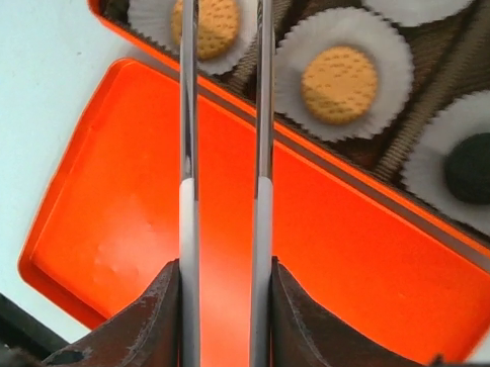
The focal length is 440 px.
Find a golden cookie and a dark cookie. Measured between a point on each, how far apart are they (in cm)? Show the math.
Golden cookie: at (339, 76), depth ≈ 28.2 cm
Dark cookie: at (485, 164), depth ≈ 27.1 cm
Offset across the image ≈ 10.6 cm
Depth offset = 28.2 − 27.1 = 1.1 cm
Distance = √(offset across the image² + depth offset²) = √(10.6² + 1.1²) = 10.7 cm
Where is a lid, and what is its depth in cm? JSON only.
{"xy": [378, 272], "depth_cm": 30.9}
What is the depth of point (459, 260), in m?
0.296
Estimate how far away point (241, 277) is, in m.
0.331
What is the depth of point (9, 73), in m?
0.349
